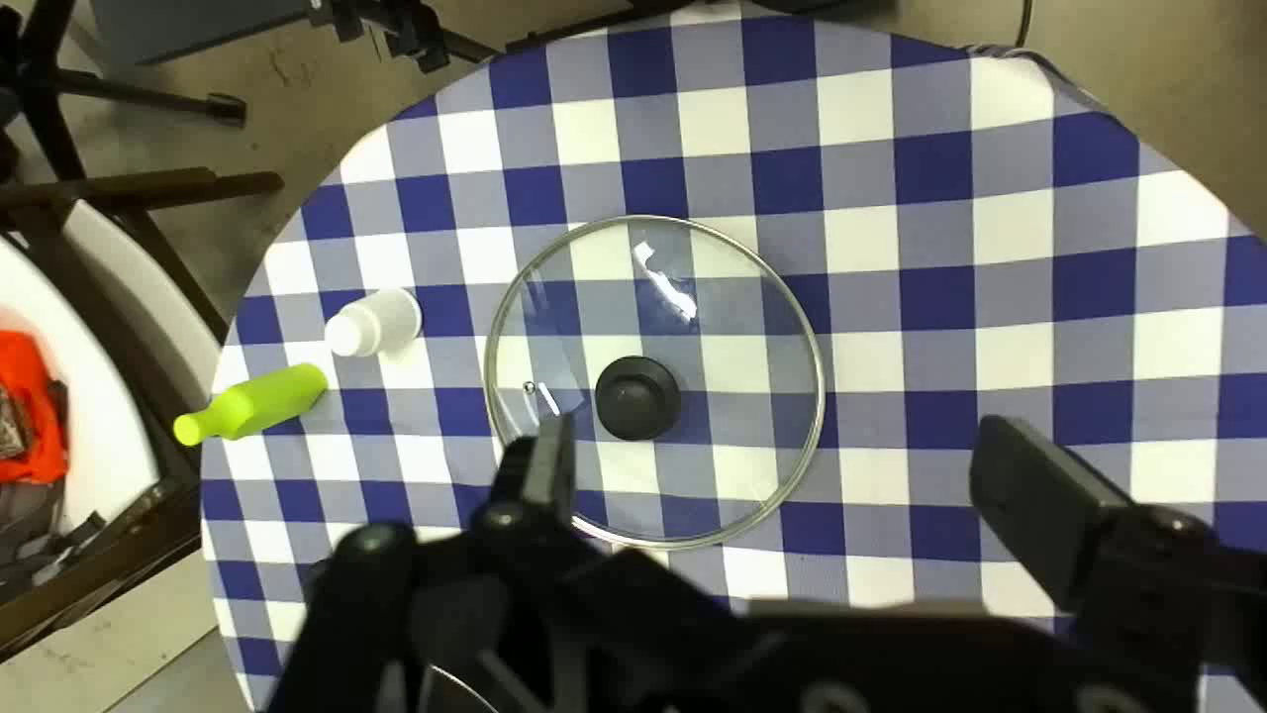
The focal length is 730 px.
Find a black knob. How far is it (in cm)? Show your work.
Position in the image: (635, 392)
Edges: (595, 398), (680, 398)
Span in pixels = 680 - 595 = 85 px
Actual span ≈ 5.6 cm
Depth = focal length * actual span / span in pixels = 730 * 5.6 / 85 = 48.1 cm
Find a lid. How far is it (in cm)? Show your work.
Position in the image: (653, 335)
Edges: (544, 249), (772, 510)
Span in pixels = sqrt((772 - 544)^2 + (510 - 249)^2) = 347 px
Actual span ≈ 24.7 cm
Depth = focal length * actual span / span in pixels = 730 * 24.7 / 347 = 52.0 cm
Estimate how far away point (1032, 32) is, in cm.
104.3
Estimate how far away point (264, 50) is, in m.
1.337
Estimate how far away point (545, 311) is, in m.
0.529
